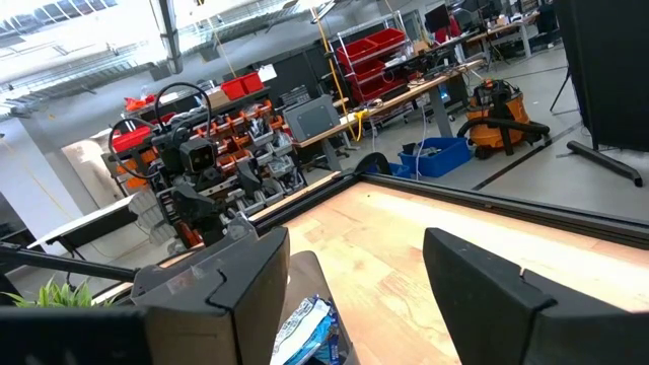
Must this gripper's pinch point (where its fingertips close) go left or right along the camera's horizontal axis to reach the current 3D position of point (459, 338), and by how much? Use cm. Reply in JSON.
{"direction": "right", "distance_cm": 2.4}

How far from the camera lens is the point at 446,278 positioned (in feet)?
0.294

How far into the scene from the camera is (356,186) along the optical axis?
0.795 m

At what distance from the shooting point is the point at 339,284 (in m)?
0.448

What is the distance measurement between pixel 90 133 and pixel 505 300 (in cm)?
559.9

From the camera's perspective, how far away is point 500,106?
2.546 m

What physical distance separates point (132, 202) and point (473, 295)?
9.781 feet

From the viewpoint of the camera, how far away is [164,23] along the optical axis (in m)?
3.668

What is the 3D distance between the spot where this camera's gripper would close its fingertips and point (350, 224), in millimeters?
504

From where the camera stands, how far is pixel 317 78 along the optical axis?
4949 millimetres

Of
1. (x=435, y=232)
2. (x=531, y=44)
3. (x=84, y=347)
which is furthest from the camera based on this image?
(x=531, y=44)

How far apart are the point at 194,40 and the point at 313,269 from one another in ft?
16.242

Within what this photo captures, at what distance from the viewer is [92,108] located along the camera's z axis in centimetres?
448.8

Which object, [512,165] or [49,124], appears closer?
[512,165]

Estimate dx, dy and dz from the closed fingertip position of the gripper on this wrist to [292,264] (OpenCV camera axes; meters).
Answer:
(-0.051, 0.076, 0.282)

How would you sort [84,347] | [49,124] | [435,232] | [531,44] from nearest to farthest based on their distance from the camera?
1. [84,347]
2. [435,232]
3. [49,124]
4. [531,44]

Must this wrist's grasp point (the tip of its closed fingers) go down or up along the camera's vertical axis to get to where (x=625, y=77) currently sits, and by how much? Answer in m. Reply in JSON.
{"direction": "up", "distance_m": 0.624}

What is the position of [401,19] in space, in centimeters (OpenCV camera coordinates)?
(110.1, -244.8, 483.8)

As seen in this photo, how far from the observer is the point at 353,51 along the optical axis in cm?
502.1

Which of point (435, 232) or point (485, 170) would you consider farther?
point (485, 170)

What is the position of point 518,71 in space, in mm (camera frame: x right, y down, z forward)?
(3039, -1797, 5154)

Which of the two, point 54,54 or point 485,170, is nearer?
point 485,170

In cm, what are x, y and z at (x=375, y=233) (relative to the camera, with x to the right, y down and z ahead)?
(8.0, 8.0, 53.9)

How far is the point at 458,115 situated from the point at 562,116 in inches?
49.13

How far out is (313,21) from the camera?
4961mm

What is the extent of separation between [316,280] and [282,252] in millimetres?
288

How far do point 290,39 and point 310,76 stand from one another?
2.079 ft
